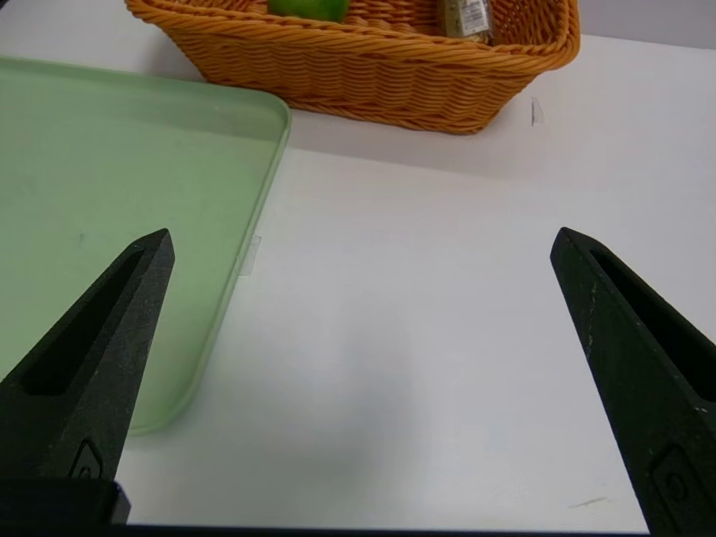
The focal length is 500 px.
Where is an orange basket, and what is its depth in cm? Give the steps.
Pixel: (370, 69)
Endpoints: (191, 60), (570, 60)
Span in the image = 570 − 191 = 379 px
True span ≈ 25.6 cm
Distance = focal length × true span / span in the image = 500 × 25.6 / 379 = 33.8 cm
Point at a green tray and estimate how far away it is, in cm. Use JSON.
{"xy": [85, 156], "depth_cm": 36.0}
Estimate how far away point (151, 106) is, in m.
0.392
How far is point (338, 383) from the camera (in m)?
0.264
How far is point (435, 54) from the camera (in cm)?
29.6
